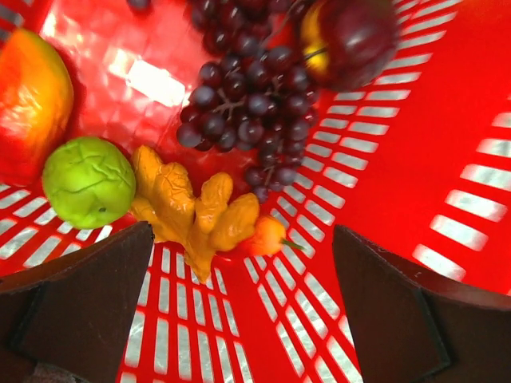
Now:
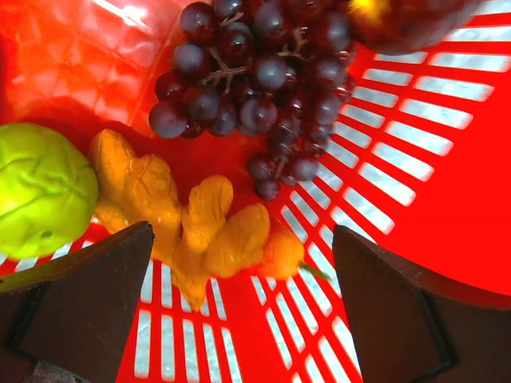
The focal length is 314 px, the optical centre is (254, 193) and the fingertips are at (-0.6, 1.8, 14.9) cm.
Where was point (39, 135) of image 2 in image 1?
[103, 143]
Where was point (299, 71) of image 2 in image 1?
[278, 105]
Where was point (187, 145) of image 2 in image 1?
[201, 158]
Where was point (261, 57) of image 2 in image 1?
[252, 94]
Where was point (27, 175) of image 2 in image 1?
[96, 165]
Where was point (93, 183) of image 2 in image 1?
[134, 181]
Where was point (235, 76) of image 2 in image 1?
[235, 108]
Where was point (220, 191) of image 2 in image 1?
[224, 183]
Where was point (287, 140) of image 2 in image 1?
[271, 152]
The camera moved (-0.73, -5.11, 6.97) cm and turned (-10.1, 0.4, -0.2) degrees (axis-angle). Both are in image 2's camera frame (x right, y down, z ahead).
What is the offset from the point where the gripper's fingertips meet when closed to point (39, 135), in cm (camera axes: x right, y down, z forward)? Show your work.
In image 1: (103, 143)
Lens distortion: small
With the camera's turn undone = (103, 143) rotated by (10.1, -0.4, 0.2) degrees = (94, 83)
Shift in x = 94 - 39 = 55 px
Pixels from centre = 94 - 254 = -160 px
Depth = (focal length * move right - pixels from centre * move ahead) / shift = (314 * (-0.73) - (-160) * 6.97) / 55 = (-229.22 - (-1115.2)) / 55 = 885.98 / 55 = 16.1 cm
Right of the camera ~ -11.2 cm
Down from the camera ~ -3.1 cm
From the fingertips = (right, down, depth) - fingertips = (-11.2, -3.1, 16.1) - (-0.6, 1.8, 14.9) = (-10.6, -4.9, 1.2) cm
Between the fingers? no
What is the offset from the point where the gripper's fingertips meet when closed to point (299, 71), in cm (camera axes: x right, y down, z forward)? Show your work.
In image 1: (278, 105)
Lens distortion: small
With the camera's turn undone = (278, 105) rotated by (10.1, -0.4, 0.2) degrees = (278, 42)
Shift in y = 42 - 71 = -29 px
Pixels from centre = 42 - 193 = -151 px
Depth = (focal length * move down - pixels from centre * move ahead) / shift = (314 * (-5.11) - (-151) * 6.97) / (-29) = (-1604.54 - (-1052.47)) / (-29) = -552.07 / (-29) = 19.0 cm
Right of the camera = (x - centre x) * depth / focal length = (299 - 254) * 19.0 / 314 = 2.7 cm
Down from the camera = (y - centre y) * depth / focal length = (71 - 193) * 19.0 / 314 = -7.4 cm
From the fingertips = (right, down, depth) - fingertips = (2.7, -7.4, 19.0) - (-0.6, 1.8, 14.9) = (3.3, -9.2, 4.1) cm
Between the fingers? no
